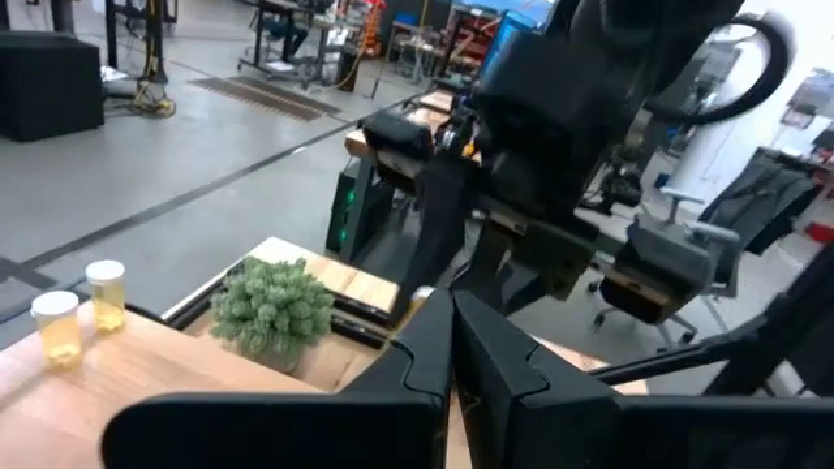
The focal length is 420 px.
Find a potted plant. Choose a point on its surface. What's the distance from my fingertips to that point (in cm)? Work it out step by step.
Where the fingertips would meet: pixel (458, 311), depth ≈ 11.0 cm
Potted plant: pixel (274, 301), depth ≈ 49.7 cm
Ahead = object depth − fingertip depth = 49.7 − 11.0 = 38.7 cm
Right of the fingertips ≈ -18.1 cm
Down from the fingertips ≈ 5.6 cm
Distance = √(ahead² + right² + down²) = √(38.7² + (-18.1)² + 5.6²) = 43.1 cm
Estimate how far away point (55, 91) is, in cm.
249.0
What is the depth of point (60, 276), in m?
1.684
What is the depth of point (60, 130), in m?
2.611
